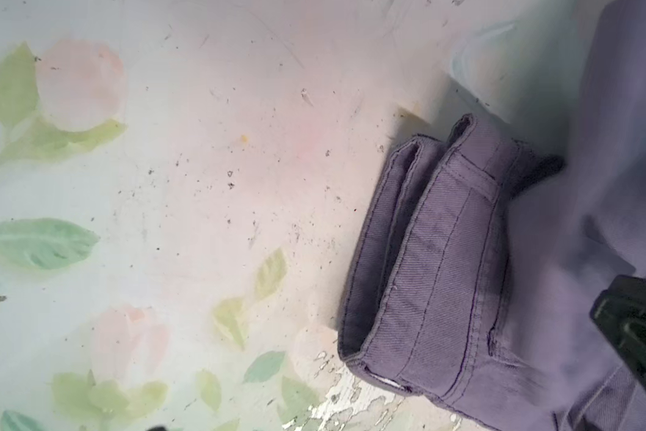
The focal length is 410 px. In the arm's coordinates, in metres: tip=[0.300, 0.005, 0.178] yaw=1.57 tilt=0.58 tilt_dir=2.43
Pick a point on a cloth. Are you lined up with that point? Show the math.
Cloth: pixel (499, 236)
Spot straight below the gripper: (264, 268)
Error right in the image ≈ 0.150 m
Error up in the image ≈ 0.014 m
Image right, in the arm's axes = (cos(yaw), sin(yaw)) = (cos(1.57), sin(1.57)) = (0.001, 1.000)
Image up, in the arm's axes = (-sin(yaw), cos(yaw)) = (-1.000, 0.001)
Move = error right × image right + error up × image up = 0.150 × (0.001, 1.000) + 0.014 × (-1.000, 0.001) = (-0.014, 0.150) m
New position = tip + move = (0.300, 0.005) + (-0.014, 0.150) = (0.286, 0.155) m
Distance to move = √((-0.014)² + 0.150²) = 0.151 m
Lined up (within 0.02 m)? 0.151 ≥ 0.02, so no
